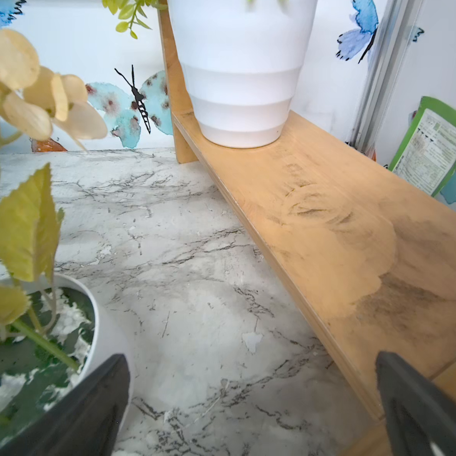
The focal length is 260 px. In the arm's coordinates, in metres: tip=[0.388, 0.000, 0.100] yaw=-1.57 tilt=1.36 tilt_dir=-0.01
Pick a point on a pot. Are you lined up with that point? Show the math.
Pot: pixel (241, 39)
Going straight down, the gripper lands at: (240, 445)
Gap right in the picture ≈ -0.011 m
Gap up in the picture ≈ 0.187 m
Picture right, in the arm's axes = (cos(yaw), sin(yaw)) = (cos(-1.57), sin(-1.57)) = (0.001, -1.000)
Picture up, in the arm's axes = (-sin(yaw), cos(yaw)) = (1.000, 0.001)
Move = gap right × picture right + gap up × picture up = -0.011 × (0.001, -1.000) + 0.187 × (1.000, 0.001) = (0.187, 0.011) m
Target = tip + move = (0.388, 0.000) + (0.187, 0.011) = (0.575, 0.011) m
Distance to move = √(0.187² + 0.011²) = 0.187 m
Lined up (within 0.02 m)? 0.187 ≥ 0.02, so no
